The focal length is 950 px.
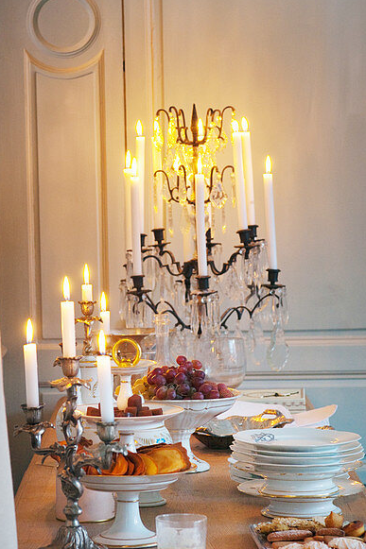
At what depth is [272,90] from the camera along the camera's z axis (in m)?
3.29

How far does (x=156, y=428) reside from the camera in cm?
179

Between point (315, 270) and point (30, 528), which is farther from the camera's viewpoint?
point (315, 270)

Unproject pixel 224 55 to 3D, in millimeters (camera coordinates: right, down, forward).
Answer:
(144, -761, 3285)

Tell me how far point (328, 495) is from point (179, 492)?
367 mm

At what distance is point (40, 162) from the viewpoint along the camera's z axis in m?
3.28

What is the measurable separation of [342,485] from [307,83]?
1687 mm

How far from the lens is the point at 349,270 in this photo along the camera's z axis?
131 inches

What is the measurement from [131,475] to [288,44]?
207 centimetres

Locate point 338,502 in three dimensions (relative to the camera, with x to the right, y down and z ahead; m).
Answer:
(0.31, 0.46, 1.95)

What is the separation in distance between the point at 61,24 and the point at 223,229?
2.98 ft

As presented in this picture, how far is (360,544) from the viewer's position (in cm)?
161

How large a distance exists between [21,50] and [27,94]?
16 centimetres

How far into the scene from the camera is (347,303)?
3.32 meters

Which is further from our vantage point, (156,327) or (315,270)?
(315,270)

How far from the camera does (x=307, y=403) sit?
281 centimetres

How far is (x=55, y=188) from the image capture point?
10.8 feet

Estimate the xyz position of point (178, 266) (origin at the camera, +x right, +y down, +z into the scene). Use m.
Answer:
(-0.01, -0.02, 2.51)

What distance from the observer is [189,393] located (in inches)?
81.5

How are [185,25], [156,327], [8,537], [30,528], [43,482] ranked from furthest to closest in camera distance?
[185,25], [156,327], [43,482], [30,528], [8,537]

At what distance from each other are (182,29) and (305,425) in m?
1.57

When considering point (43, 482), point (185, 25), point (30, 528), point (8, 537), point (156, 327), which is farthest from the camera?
point (185, 25)

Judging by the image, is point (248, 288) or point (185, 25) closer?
point (248, 288)
